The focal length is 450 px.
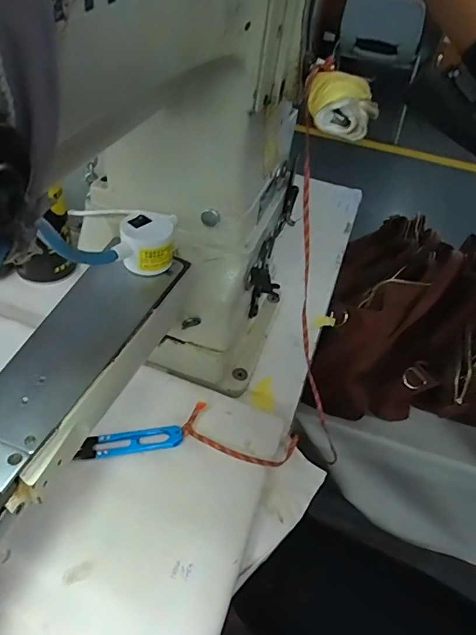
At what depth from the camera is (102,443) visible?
37.1cm

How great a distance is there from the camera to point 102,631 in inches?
11.37

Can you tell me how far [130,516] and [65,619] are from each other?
72mm

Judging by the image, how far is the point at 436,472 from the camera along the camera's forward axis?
27.19 inches

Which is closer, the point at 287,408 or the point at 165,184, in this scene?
the point at 165,184

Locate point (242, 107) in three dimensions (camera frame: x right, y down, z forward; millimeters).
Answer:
(3, -130, 279)

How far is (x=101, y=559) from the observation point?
314 mm

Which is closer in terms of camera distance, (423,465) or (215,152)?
(215,152)

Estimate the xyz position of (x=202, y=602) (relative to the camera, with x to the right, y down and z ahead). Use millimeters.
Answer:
(-24, 192, 305)

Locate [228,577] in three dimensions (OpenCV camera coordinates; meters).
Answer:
(-0.007, 0.183, 0.317)

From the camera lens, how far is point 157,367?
440 millimetres

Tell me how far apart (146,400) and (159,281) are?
0.135 metres

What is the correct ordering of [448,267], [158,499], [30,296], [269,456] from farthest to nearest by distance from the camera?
[448,267]
[30,296]
[269,456]
[158,499]

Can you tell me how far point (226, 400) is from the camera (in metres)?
0.412

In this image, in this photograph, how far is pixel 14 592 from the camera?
0.299 meters

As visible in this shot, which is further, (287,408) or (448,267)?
(448,267)

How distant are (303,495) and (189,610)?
134mm

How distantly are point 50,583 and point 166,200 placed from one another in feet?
0.916

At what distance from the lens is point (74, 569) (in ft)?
1.013

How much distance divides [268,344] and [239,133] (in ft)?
0.824

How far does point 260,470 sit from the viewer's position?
374mm

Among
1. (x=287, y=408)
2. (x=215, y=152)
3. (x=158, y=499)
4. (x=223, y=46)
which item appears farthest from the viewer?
(x=287, y=408)

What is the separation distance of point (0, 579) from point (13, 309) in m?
0.273
